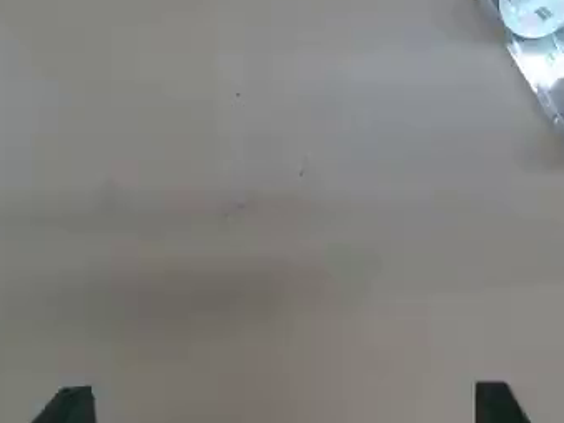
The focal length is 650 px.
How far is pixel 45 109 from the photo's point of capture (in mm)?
656

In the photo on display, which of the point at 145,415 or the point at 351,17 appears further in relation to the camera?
the point at 145,415

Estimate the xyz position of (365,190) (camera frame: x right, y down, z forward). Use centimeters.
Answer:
(8.4, -2.1, 64.6)

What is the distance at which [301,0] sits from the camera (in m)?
0.625

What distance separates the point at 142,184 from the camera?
66.0 cm

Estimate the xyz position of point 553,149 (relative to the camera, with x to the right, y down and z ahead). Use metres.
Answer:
(0.273, -0.062, 0.627)

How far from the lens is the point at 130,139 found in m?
0.654

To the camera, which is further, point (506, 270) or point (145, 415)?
point (145, 415)

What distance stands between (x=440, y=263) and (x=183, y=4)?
0.366 m

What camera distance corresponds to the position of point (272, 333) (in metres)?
0.673

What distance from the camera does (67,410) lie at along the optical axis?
0.437 ft

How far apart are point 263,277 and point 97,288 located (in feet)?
0.559

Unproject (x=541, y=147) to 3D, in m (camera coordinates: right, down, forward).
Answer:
(0.261, -0.064, 0.628)

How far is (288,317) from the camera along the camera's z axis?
66.9 cm

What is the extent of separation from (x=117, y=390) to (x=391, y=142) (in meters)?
0.380

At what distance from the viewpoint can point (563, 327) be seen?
65.1cm

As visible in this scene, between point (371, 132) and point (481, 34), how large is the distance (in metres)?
0.146

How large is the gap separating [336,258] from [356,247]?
0.077 ft

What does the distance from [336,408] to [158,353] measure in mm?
192

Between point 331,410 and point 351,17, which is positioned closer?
point 351,17

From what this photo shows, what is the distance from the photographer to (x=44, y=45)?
2.125 feet
